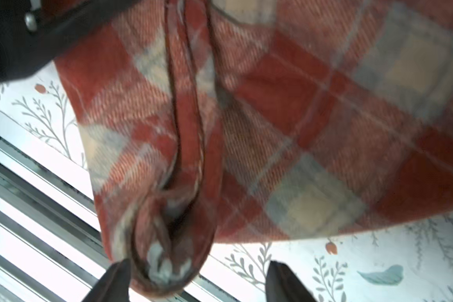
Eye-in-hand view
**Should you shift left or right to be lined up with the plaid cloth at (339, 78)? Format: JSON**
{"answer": "right"}

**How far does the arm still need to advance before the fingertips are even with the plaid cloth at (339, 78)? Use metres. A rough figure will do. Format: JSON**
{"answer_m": 0.09}

